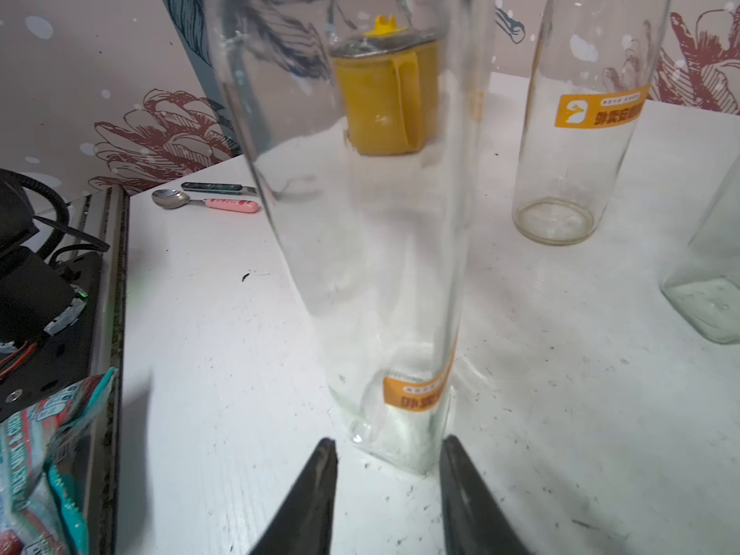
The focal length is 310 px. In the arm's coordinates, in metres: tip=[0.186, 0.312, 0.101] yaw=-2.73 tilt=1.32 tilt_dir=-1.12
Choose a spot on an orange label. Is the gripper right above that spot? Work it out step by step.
Orange label: pixel (586, 110)
Going straight down, the gripper lands at: (415, 530)
Error right in the picture ≈ 0.129 m
Error up in the picture ≈ 0.179 m
Picture right, in the arm's axes = (cos(yaw), sin(yaw)) = (cos(-2.73), sin(-2.73)) = (-0.916, -0.400)
Picture up, in the arm's axes = (-sin(yaw), cos(yaw)) = (0.400, -0.916)
Move = error right × picture right + error up × picture up = 0.129 × (-0.916, -0.400) + 0.179 × (0.400, -0.916) = (-0.047, -0.216) m
Goal = tip + move = (0.186, 0.312) + (-0.047, -0.216) = (0.139, 0.096) m
Distance to move = √((-0.047)² + (-0.216)²) = 0.221 m
Lined up (within 0.02 m)? 0.221 ≥ 0.02, so no
